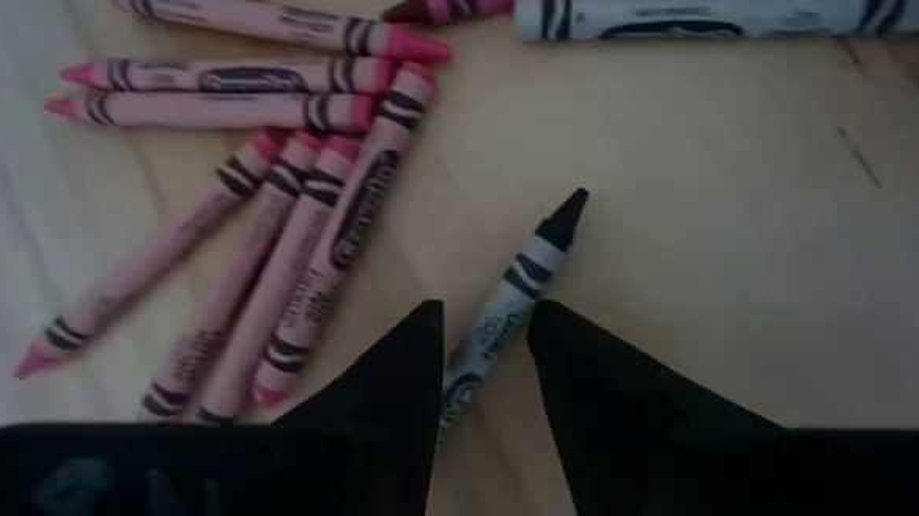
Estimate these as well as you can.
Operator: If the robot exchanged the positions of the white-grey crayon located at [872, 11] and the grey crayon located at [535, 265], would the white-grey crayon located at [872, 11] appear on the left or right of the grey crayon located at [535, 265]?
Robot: Left.
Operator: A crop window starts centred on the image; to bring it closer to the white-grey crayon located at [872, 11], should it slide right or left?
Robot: Right.
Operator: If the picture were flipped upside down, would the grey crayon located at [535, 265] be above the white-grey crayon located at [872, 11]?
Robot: Yes.
